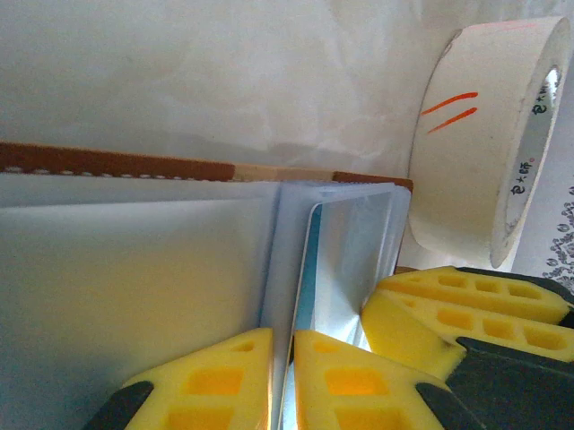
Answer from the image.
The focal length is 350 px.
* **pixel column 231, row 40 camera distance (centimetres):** 7.2
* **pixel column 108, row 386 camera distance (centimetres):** 6.6
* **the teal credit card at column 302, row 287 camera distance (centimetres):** 9.5
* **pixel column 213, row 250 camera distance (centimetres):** 7.7
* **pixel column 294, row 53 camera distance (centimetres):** 8.6
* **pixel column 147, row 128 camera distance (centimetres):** 6.4
